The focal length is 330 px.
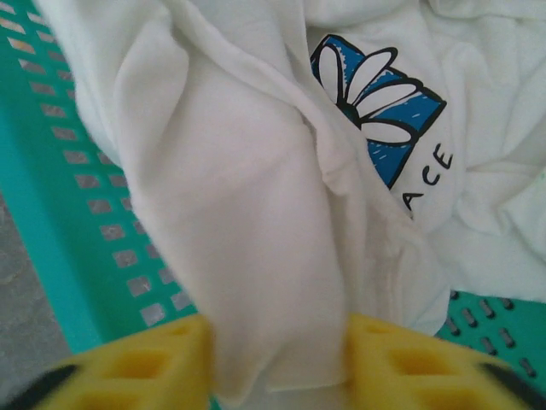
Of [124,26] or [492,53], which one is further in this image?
[492,53]

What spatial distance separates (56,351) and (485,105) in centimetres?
30.3

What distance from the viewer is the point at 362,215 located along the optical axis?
0.371 feet

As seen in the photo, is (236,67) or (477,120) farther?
(477,120)

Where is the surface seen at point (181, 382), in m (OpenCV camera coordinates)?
(-0.018, 0.034, 0.062)

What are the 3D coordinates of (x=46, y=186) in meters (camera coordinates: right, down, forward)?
(-0.075, -0.005, 0.108)

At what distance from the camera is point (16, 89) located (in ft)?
0.384

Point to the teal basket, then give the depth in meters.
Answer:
(77, 196), 0.115 meters

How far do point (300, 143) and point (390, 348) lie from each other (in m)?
0.060

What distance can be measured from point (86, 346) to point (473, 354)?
102mm

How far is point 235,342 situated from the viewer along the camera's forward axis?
0.297 feet

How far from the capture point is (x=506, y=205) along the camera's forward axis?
155mm

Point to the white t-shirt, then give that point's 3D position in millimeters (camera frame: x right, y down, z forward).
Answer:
(230, 171), at (-13, -9, 97)

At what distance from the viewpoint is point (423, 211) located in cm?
16.4

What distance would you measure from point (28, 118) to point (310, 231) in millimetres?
105

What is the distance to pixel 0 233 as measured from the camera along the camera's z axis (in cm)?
24.8

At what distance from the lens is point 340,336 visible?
0.287 feet

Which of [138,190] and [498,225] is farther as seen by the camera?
[498,225]

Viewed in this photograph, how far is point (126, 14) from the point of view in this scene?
96mm
